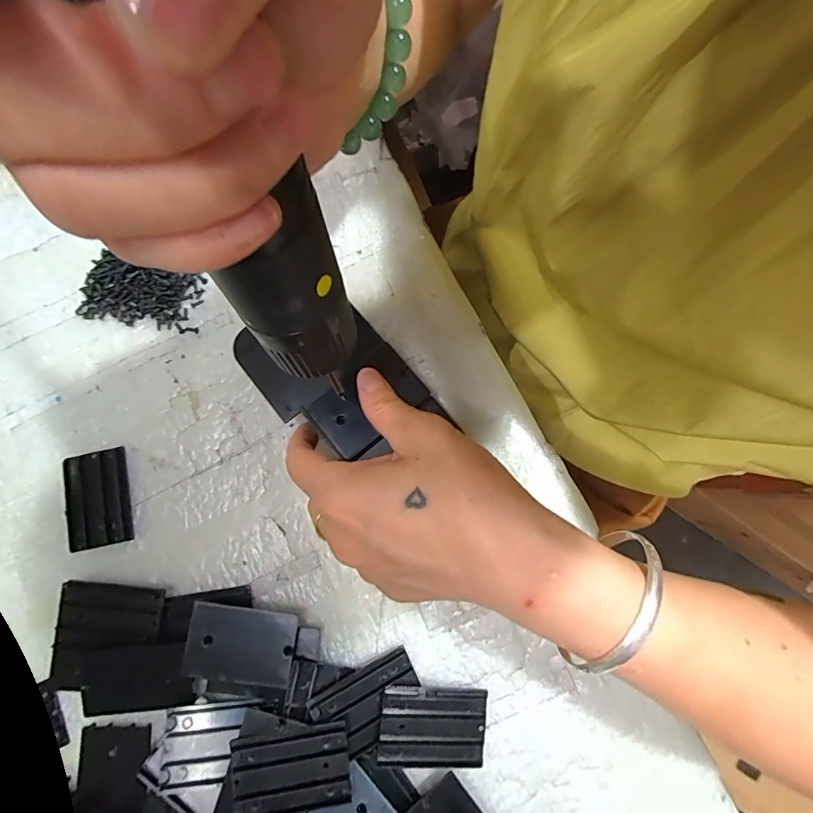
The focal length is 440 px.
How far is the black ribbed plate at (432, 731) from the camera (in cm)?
22.4
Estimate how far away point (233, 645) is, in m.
0.227
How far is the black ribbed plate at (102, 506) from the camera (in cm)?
25.8
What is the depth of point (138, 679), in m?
0.228
